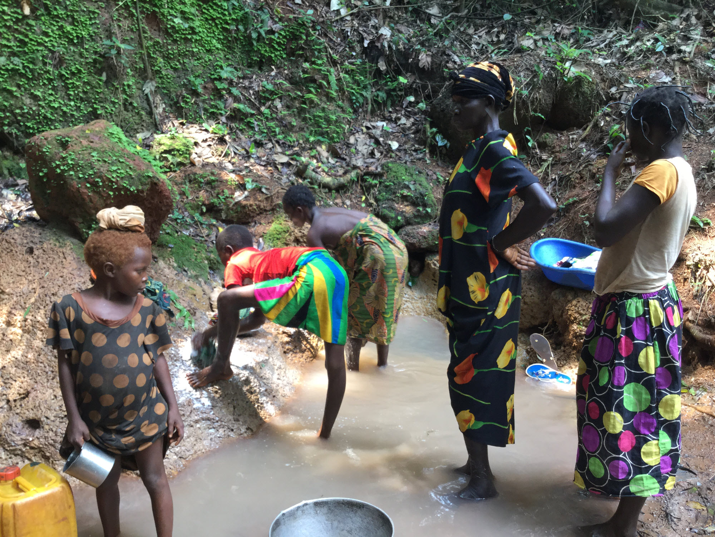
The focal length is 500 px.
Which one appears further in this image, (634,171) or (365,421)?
(634,171)

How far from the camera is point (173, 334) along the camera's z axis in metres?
3.44

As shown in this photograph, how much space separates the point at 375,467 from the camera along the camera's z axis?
2.95 metres

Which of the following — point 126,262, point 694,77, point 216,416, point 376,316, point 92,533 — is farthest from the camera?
point 694,77

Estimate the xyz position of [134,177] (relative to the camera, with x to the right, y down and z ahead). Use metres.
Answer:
(-1.58, -0.65, 3.57)

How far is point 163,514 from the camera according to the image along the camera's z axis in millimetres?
2062

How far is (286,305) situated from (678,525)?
86.9 inches

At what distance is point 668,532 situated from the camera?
232 centimetres

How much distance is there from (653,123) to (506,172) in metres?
0.60

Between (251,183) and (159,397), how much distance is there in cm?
352

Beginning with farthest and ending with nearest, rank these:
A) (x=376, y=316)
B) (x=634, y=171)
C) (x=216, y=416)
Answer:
(x=634, y=171), (x=376, y=316), (x=216, y=416)

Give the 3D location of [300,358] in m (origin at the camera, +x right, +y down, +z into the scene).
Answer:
(-0.49, 0.78, 4.35)

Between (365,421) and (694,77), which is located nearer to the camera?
(365,421)

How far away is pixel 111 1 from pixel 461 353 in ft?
18.3

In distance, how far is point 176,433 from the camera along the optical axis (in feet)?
7.02

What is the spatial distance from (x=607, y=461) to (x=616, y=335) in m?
0.54

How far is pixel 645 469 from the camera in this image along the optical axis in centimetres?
213

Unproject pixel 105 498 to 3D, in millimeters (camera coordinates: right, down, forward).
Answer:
(-1046, 952, 2086)

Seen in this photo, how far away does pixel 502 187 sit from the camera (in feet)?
7.53

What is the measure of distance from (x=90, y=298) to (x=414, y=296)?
426 cm

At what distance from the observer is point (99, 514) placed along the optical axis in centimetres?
220

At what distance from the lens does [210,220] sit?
5.01m
